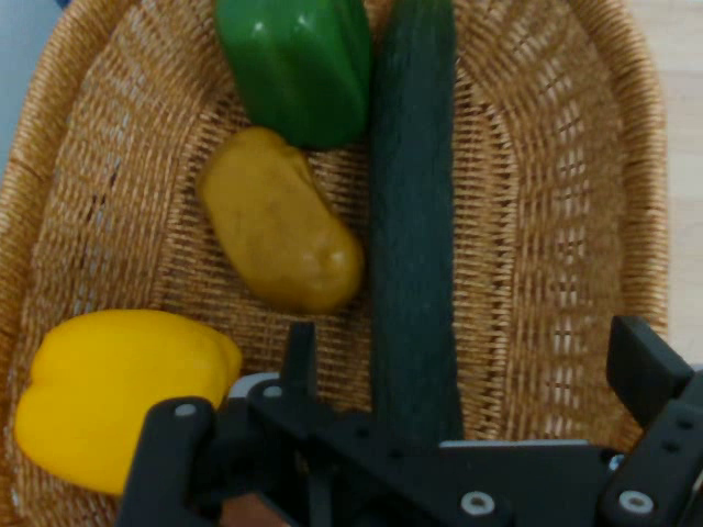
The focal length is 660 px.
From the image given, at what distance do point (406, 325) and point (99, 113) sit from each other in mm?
180

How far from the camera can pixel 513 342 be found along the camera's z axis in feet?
1.018

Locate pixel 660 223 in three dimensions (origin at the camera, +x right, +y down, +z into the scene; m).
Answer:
(0.116, -0.015, 0.252)

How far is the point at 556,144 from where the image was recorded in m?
0.325

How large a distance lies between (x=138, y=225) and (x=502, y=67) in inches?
7.91

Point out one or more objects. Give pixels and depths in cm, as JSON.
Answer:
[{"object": "potato", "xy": [280, 225], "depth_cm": 28.0}, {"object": "glossy green pepper", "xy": [298, 60], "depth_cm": 27.9}, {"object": "yellow pepper", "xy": [115, 396], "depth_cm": 24.2}, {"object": "cucumber", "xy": [414, 220], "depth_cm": 28.2}]

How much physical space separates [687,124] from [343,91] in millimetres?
182

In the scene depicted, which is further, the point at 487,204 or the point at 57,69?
the point at 487,204

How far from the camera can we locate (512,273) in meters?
0.319

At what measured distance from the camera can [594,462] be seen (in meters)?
0.113

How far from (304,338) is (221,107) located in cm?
21.7

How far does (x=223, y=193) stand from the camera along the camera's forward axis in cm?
28.8

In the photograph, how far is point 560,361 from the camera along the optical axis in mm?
293

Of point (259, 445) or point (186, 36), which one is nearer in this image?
point (259, 445)

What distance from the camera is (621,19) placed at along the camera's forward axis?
0.913 feet

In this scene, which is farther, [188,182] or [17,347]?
[188,182]

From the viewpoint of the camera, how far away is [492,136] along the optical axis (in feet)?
1.119

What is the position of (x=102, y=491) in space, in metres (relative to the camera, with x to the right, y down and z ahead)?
(-0.090, 0.083, 0.243)
